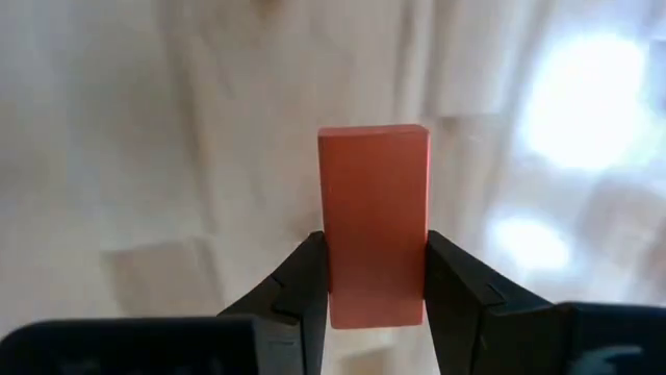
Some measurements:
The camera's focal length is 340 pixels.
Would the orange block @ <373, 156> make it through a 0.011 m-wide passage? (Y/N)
N
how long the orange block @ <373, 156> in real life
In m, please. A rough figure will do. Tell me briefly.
The estimate for the length of the orange block @ <373, 156> is 0.06 m.
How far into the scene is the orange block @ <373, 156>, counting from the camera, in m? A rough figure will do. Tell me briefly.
In this image, the depth of the orange block @ <373, 156> is roughly 0.09 m.
